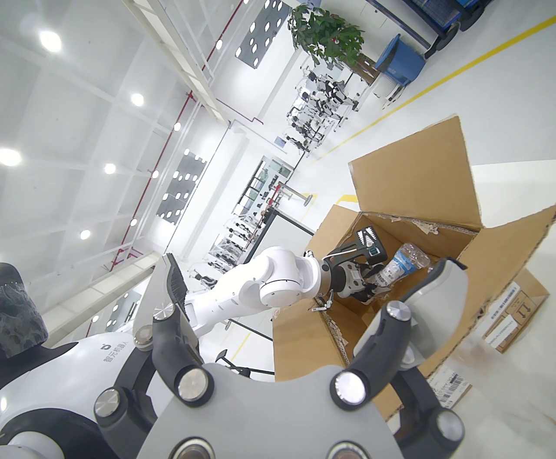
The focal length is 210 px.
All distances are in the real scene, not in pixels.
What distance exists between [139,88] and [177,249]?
377.5 cm

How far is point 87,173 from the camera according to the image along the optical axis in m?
3.447

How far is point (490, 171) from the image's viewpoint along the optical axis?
0.408 m

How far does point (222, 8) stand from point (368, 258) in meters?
5.764

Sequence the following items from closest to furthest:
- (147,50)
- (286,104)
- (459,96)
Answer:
(459,96), (147,50), (286,104)

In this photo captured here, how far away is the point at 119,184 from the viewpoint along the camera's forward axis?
4.231 metres

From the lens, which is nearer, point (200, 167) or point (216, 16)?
point (216, 16)

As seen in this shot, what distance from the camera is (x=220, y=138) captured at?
5.201 m

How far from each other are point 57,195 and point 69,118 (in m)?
1.217

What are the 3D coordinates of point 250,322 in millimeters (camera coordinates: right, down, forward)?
(-118, 520, 1213)

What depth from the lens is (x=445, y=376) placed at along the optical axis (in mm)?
291

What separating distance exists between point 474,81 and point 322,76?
3236 mm

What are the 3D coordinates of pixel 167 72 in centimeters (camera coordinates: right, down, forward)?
(-201.9, -310.8, 387.2)

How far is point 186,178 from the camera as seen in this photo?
17.692 feet

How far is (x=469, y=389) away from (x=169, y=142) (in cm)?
605.2

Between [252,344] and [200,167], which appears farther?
[200,167]

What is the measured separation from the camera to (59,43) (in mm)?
2165

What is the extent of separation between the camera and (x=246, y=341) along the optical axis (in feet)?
8.742

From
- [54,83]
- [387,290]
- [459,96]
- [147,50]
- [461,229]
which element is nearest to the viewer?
[461,229]

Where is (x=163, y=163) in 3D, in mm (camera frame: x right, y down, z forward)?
(-2659, -1677, 5108)

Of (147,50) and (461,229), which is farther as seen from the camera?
(147,50)

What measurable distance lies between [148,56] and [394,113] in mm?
4038

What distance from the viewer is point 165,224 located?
5.631 m
